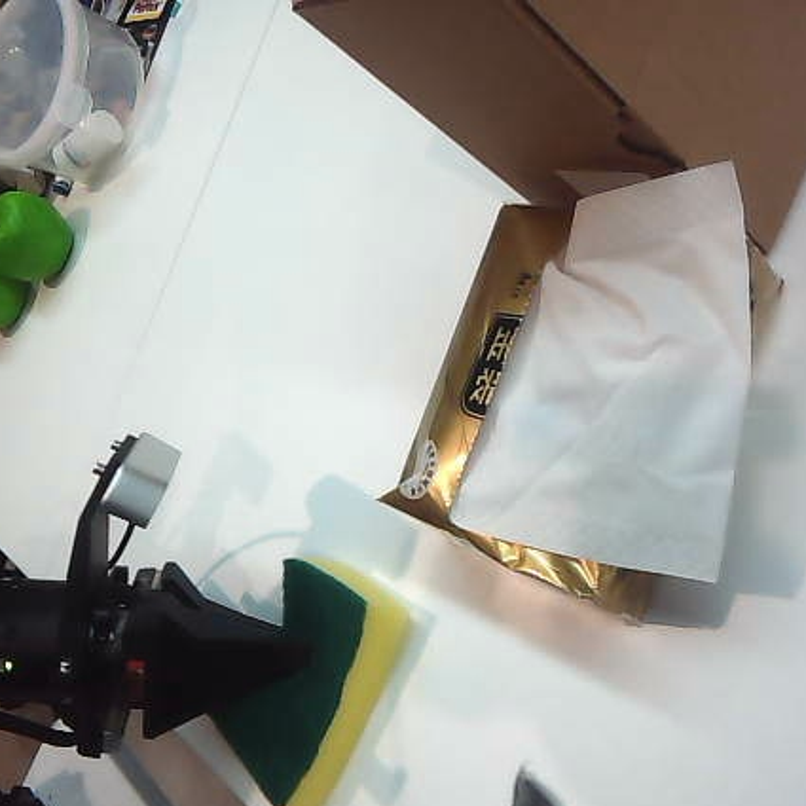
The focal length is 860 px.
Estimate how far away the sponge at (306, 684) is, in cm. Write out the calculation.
Physical size ≈ 11.4 cm
Edge pixels: (257, 788), (360, 575)
Apparent size = √((360 - 257)² + (788 - 575)²) = 237 px
Distance from the camera = focal length · physical size / apparent size = 860 · 11.4 / 237 = 41.4 cm
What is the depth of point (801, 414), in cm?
29.6
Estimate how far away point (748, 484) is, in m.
0.302
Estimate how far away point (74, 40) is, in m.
0.724
